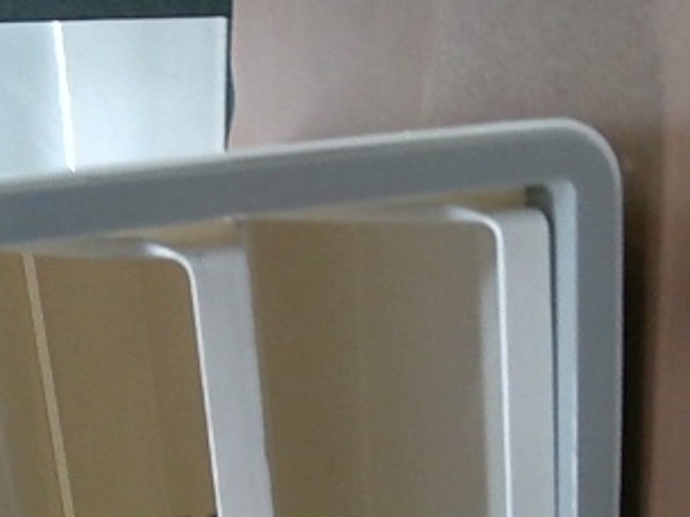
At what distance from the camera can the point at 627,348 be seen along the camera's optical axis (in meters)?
0.21

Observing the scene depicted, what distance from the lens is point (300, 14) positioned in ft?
1.49

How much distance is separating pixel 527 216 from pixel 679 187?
31 millimetres

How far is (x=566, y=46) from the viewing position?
0.23 meters

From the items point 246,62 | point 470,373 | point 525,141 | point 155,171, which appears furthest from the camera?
point 246,62

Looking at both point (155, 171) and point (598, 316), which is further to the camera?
point (598, 316)

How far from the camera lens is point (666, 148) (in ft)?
0.63

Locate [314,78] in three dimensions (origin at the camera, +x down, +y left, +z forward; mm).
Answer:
(-88, 16, 442)

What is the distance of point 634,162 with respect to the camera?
0.665 feet

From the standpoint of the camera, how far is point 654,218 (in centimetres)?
19.7

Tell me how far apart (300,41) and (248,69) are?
0.14 meters

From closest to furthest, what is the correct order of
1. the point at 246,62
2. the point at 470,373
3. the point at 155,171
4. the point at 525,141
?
the point at 155,171 → the point at 525,141 → the point at 470,373 → the point at 246,62

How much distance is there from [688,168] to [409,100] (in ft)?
0.50

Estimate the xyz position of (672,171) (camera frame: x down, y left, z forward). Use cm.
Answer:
(-1.8, -6.8, 19.0)

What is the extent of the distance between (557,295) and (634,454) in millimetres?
44

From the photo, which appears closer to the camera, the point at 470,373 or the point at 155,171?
the point at 155,171

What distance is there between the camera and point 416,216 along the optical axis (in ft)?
0.62

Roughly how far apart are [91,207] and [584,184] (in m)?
0.10

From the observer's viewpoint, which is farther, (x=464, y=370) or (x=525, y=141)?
(x=464, y=370)

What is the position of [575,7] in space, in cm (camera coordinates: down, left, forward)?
(-6.0, -5.5, 22.1)

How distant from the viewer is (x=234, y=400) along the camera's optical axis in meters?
0.18

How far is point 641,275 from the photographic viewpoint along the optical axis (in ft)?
0.67

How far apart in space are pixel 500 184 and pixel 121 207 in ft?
0.25
